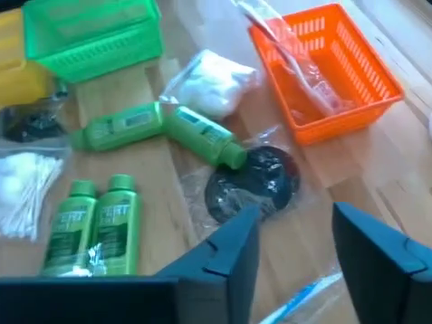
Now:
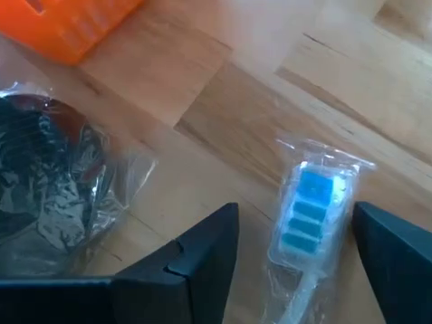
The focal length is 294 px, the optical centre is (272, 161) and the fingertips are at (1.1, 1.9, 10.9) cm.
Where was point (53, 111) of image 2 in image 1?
[288, 160]
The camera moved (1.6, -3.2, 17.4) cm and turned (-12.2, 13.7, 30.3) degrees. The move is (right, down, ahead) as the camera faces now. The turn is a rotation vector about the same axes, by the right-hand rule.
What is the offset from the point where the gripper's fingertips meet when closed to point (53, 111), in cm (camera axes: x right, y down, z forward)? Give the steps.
Same point in image 1: (288, 160)
Lens distortion: small
With the camera's turn undone = (288, 160) rotated by (12.2, -13.7, -30.3) degrees = (200, 109)
Parallax in x = 200 - 53 = 147 px
Pixels from centre = 200 - 272 = -72 px
Depth = (focal length × move right - pixels from centre × move ahead) / parallax = (294 × 1.6 - (-72) × 17.4) / 147 = (470.4 - (-1252.8)) / 147 = 1723.2 / 147 = 11.7 cm
Right of the camera ≈ -8.9 cm
Down from the camera ≈ -2.0 cm
From the fingertips = (right, down, depth) - fingertips = (-8.9, -2.0, 11.7) - (1.1, 1.9, 10.9) = (-10.0, -3.9, 0.8) cm
Would the fingertips close on that exact spot? no
